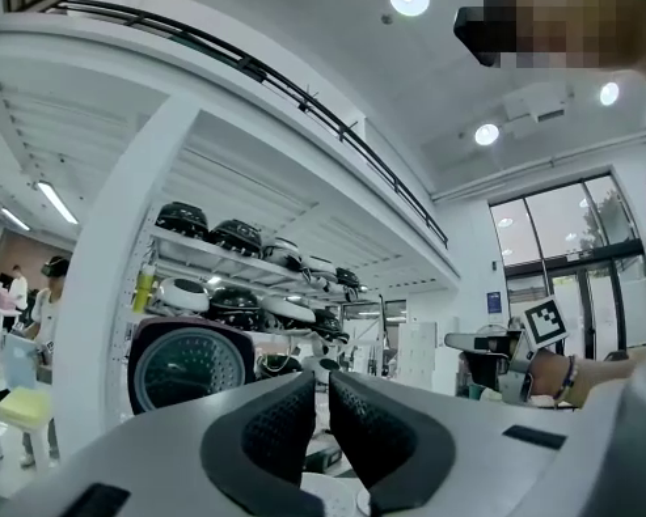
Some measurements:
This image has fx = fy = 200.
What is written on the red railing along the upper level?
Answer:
The railing along the upper level is black, not red, and no writing can be seen on it.
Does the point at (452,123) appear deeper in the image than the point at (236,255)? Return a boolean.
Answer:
True
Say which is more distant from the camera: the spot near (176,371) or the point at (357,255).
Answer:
point at (357,255)
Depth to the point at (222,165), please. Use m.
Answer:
1.79
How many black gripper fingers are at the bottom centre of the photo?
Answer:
There are two black gripper fingers.
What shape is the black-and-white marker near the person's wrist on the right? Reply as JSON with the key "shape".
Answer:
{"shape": "square"}
